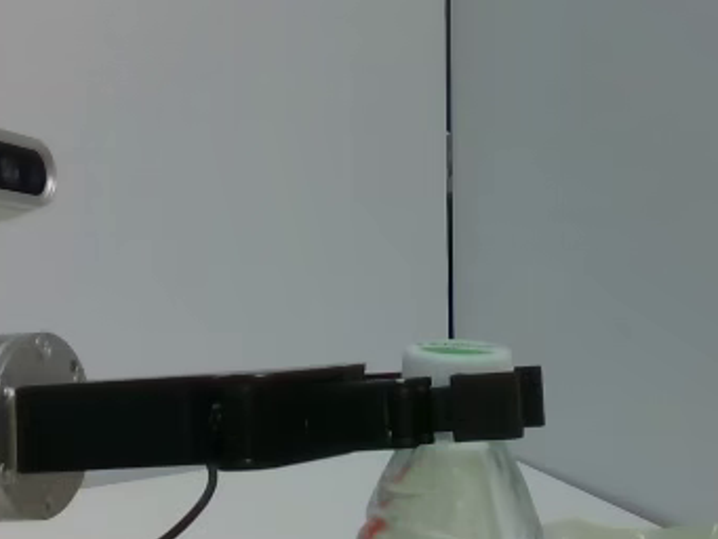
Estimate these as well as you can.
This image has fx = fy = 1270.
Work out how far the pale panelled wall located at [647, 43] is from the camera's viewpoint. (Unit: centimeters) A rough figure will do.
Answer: about 73cm
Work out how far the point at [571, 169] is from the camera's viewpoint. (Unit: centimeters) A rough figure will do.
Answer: about 81cm
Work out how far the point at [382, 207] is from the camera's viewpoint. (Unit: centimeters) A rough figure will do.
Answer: about 93cm
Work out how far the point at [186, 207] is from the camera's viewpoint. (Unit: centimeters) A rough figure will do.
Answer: about 87cm
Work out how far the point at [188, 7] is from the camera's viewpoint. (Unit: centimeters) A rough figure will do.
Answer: about 86cm
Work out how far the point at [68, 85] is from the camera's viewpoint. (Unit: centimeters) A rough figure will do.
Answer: about 84cm
